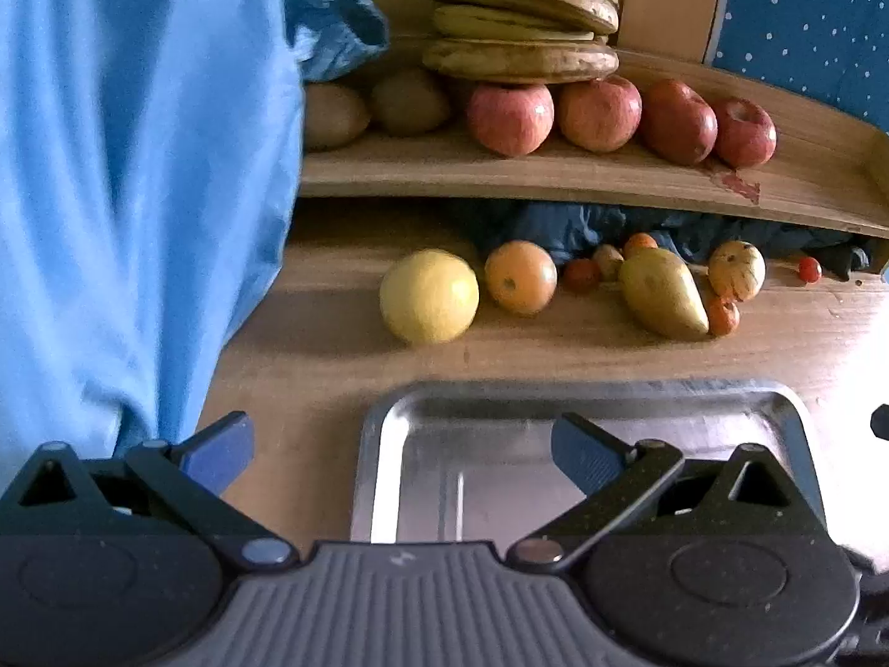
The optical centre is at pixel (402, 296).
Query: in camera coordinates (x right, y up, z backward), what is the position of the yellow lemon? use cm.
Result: (1.5, 0.5, -26.1)
